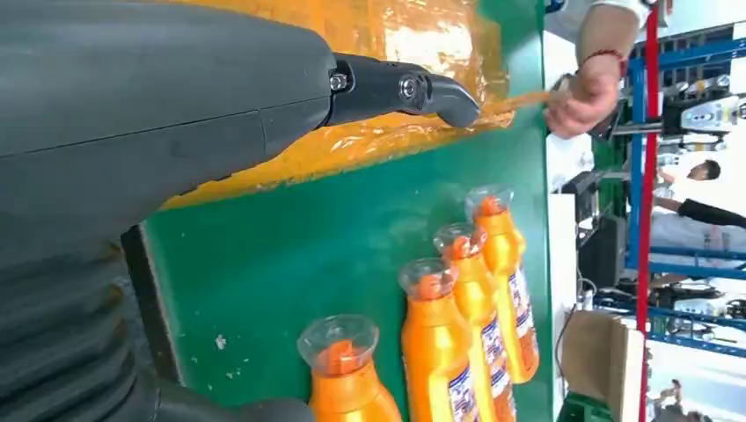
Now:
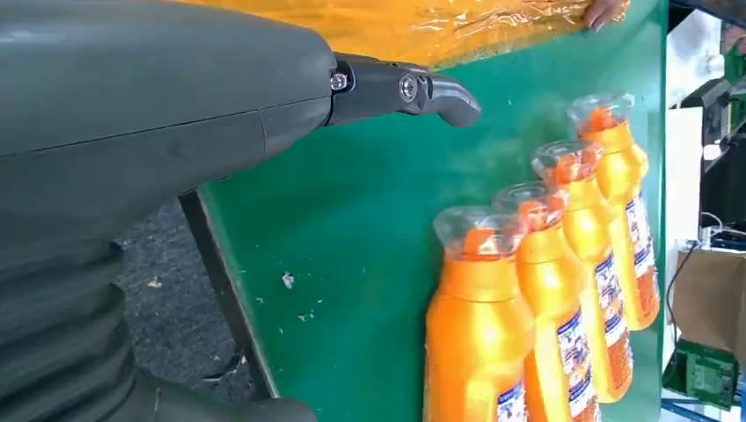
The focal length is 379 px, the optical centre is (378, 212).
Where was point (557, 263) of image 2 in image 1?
[449, 325]
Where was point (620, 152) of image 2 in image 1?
[503, 234]
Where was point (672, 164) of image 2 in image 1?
[554, 239]
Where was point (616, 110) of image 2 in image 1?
[499, 201]
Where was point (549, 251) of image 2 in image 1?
[442, 316]
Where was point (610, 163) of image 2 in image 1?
[496, 243]
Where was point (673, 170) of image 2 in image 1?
[555, 244]
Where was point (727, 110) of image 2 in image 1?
[595, 196]
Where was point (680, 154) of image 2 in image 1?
[560, 231]
